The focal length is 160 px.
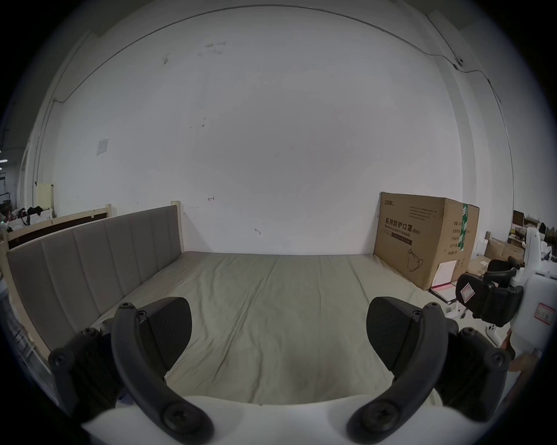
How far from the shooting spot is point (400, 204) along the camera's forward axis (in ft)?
2.94

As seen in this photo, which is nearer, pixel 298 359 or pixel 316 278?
pixel 298 359

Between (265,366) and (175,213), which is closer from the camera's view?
(265,366)

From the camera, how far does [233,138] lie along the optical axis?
1010 mm

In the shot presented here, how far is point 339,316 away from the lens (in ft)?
1.73

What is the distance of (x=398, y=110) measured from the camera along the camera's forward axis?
0.94 metres

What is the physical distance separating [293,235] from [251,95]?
3.511 ft

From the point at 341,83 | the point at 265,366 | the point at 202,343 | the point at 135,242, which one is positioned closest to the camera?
the point at 265,366

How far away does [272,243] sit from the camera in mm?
1155

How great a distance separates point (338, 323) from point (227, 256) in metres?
0.83

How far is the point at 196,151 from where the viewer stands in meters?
1.02

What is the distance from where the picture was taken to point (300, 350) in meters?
0.39

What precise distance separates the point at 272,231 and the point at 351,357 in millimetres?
900

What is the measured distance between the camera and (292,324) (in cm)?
49.9

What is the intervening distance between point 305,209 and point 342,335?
0.82 m

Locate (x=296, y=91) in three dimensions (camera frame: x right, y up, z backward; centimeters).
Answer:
(12.9, 95.6, -94.2)

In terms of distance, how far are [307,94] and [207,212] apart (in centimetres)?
112.6

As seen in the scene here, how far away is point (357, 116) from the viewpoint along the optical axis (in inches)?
38.45

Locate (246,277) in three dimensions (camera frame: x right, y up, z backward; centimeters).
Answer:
(-16.8, -28.5, -81.8)

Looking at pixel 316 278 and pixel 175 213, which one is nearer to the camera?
pixel 316 278

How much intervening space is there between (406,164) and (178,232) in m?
1.85

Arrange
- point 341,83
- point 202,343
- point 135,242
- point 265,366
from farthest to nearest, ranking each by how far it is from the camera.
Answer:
point 341,83 → point 135,242 → point 202,343 → point 265,366

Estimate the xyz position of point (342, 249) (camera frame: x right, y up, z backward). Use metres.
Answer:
(0.477, -0.201, -1.175)
